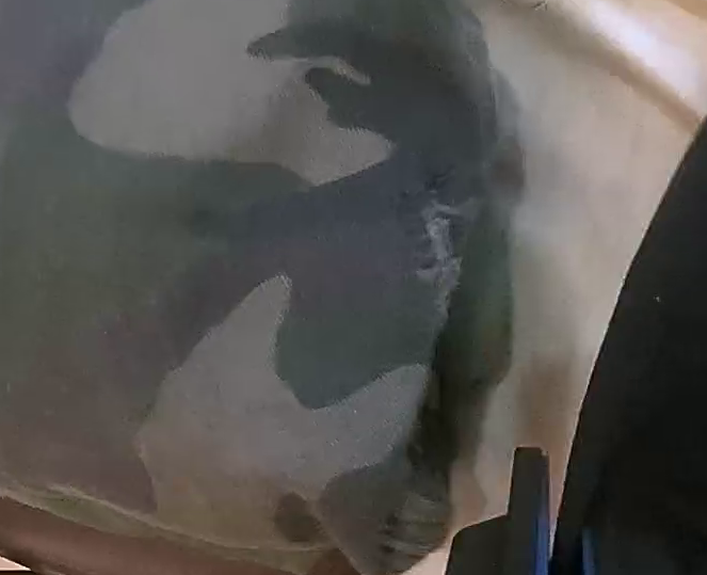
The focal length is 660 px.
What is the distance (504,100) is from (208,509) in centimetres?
13.4

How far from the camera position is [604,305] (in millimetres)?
151

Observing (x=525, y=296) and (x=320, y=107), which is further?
(x=525, y=296)

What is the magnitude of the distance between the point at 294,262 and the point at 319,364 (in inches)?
0.82

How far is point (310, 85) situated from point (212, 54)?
0.078 ft

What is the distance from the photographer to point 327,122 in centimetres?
13.7

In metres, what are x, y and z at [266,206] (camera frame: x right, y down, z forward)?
(-0.018, -0.016, 0.135)

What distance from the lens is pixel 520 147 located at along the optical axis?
0.174 meters

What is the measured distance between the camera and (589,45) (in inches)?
6.24

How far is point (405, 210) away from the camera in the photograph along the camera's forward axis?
0.137 m

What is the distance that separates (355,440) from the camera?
0.133m

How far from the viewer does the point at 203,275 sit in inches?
5.29

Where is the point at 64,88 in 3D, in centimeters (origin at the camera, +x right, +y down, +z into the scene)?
(-7.0, -4.4, 13.7)

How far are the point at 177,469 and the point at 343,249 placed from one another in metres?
0.060

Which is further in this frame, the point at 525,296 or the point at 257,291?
the point at 525,296

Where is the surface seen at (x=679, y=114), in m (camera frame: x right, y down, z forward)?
(0.077, -0.043, 0.141)

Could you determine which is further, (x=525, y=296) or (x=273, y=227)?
(x=525, y=296)

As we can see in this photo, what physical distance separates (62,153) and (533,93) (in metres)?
0.124

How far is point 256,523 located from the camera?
5.52 inches

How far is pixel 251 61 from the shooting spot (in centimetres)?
13.7
